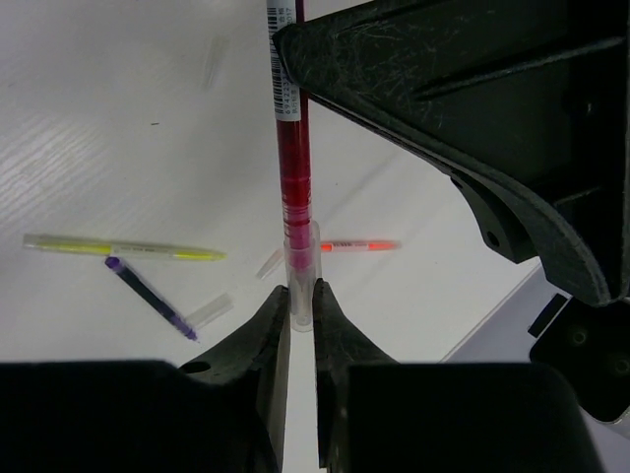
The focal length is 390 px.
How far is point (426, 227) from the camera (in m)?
0.463
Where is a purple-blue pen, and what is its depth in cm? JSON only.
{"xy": [116, 265], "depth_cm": 29.9}
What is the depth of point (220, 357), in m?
0.078
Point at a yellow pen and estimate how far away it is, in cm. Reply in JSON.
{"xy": [33, 241], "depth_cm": 26.7}
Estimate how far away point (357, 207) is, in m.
0.397
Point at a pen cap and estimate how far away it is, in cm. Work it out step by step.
Pixel: (221, 304)
Edges: (190, 324), (230, 299)
Size in pixels = √((230 − 190)² + (324 − 299)²) = 47 px
Physical size ≈ 4.3 cm
Depth = focal length × physical size / size in pixels = 390 × 4.3 / 47 = 35.7 cm
